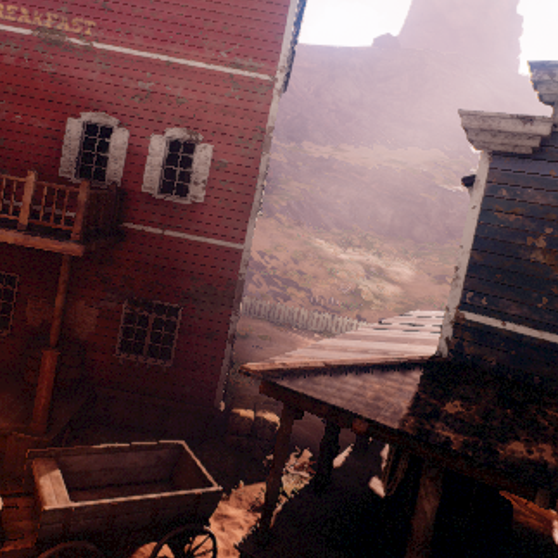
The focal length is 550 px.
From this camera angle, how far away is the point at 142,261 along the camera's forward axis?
43.0 feet

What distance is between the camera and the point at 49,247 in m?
9.74

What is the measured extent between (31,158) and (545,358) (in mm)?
11362

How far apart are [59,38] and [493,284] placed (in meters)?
10.7

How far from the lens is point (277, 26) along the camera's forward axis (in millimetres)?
12399

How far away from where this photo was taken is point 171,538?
28.2 ft

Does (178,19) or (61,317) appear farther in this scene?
(178,19)

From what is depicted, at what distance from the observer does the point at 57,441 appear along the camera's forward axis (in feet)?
37.4

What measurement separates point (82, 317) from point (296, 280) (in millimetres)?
21332

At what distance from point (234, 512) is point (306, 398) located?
16.2ft

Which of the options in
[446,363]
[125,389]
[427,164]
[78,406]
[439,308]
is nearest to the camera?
[446,363]

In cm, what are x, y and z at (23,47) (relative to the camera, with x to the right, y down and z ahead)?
(-599, -542, 1224)

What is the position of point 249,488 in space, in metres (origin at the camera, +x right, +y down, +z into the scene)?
(-0.68, 4.52, 12.46)

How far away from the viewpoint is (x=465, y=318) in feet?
29.3

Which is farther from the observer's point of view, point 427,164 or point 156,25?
point 427,164

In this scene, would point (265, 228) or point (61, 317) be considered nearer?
point (61, 317)

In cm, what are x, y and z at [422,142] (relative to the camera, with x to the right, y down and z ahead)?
(1681, -1631, 6516)

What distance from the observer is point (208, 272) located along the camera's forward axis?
1320 cm

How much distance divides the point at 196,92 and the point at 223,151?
1.51m

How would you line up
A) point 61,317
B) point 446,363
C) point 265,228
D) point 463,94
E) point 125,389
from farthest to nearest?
point 463,94
point 265,228
point 125,389
point 61,317
point 446,363

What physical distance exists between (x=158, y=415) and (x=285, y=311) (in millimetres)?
15581

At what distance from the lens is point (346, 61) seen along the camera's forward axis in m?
69.9

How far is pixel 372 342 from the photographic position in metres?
10.6
